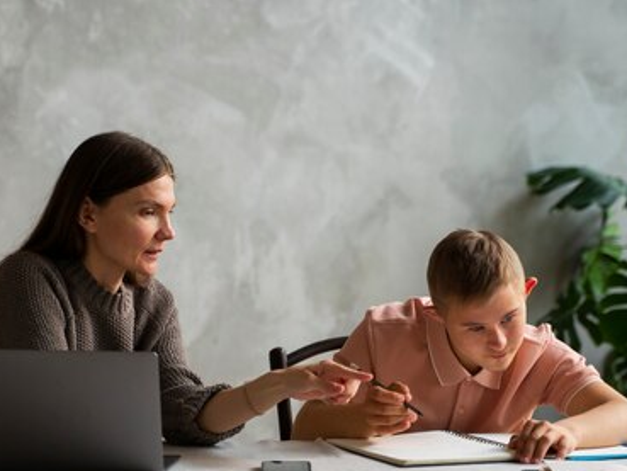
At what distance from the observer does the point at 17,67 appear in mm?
3565

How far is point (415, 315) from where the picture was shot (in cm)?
223

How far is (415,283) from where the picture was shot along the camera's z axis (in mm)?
3827

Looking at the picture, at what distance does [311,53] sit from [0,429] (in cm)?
232

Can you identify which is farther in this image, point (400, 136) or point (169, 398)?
point (400, 136)

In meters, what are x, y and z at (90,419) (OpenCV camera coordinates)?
(-0.29, 0.24, 1.61)

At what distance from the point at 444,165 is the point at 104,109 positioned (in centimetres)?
106

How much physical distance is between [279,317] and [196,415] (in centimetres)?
177

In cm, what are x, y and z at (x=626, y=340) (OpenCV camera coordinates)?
(90, 30, 357)

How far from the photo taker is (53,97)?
11.7 feet

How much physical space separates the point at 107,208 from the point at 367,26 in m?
1.82

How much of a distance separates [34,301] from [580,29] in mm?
2413

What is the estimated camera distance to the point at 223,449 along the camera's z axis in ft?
6.28

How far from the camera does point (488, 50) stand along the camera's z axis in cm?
386

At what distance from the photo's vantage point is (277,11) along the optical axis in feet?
12.2

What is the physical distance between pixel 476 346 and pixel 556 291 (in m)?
1.95

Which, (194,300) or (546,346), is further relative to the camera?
(194,300)

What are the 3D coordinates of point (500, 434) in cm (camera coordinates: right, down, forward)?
(31, 33, 208)

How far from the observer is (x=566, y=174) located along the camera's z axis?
148 inches

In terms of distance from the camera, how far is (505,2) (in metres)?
3.87
